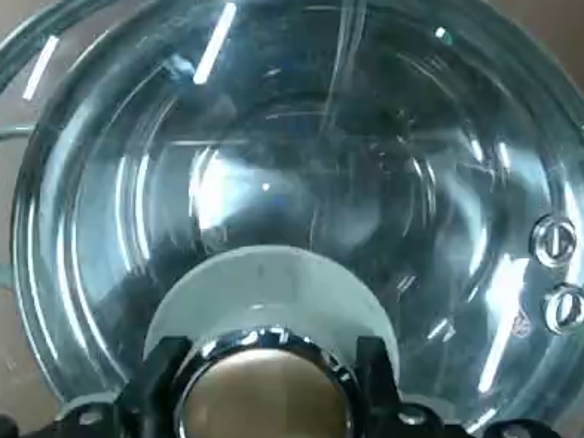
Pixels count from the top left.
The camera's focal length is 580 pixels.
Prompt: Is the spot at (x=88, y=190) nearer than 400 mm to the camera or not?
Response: yep

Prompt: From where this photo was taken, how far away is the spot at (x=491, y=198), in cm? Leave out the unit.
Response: 25

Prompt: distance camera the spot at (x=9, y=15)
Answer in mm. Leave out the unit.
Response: 332

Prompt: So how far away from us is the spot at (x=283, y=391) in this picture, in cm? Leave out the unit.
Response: 13

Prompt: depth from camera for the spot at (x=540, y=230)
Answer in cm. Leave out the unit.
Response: 23

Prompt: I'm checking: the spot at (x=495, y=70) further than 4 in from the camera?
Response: yep

